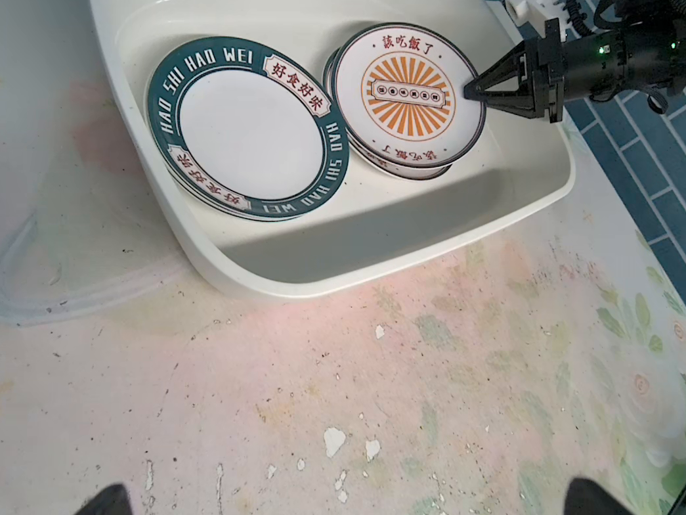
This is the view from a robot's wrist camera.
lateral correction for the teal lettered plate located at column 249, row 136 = Left
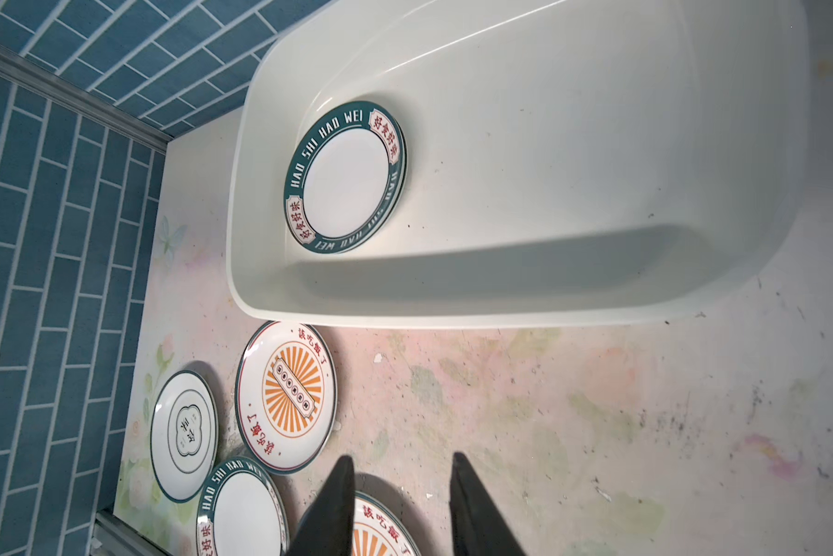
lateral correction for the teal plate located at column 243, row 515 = Left
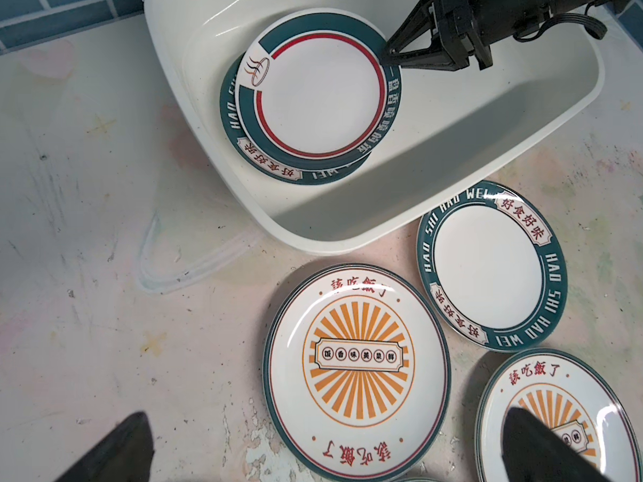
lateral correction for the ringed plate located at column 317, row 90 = Left
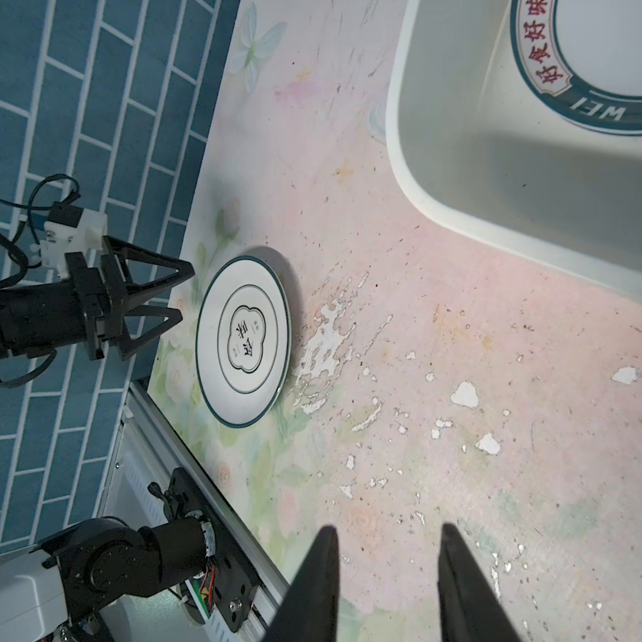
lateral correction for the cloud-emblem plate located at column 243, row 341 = Left
